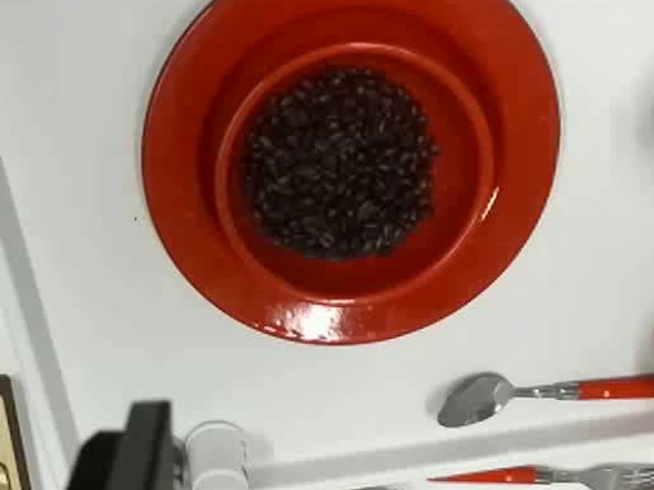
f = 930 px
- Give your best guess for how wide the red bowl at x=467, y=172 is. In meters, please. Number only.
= 0.170
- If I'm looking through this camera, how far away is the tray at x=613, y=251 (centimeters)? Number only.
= 64.4
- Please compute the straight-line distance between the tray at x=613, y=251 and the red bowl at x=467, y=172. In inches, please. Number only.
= 5.6
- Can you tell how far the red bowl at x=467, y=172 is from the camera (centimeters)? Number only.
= 57.8
